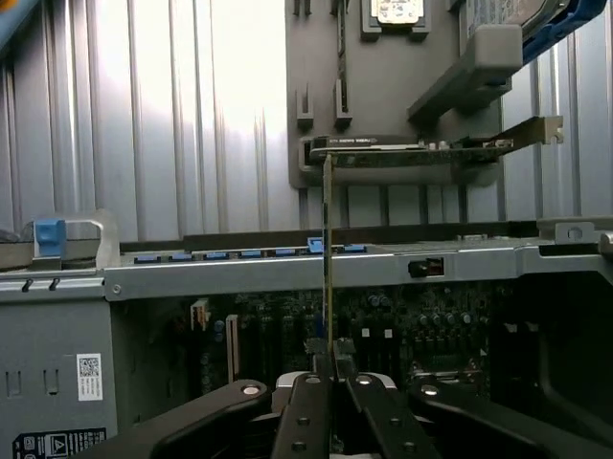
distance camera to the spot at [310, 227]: 37.0 cm
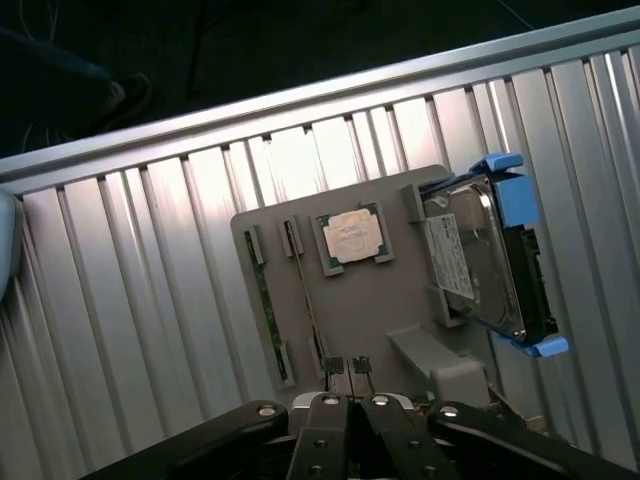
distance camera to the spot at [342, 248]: 35.2 cm
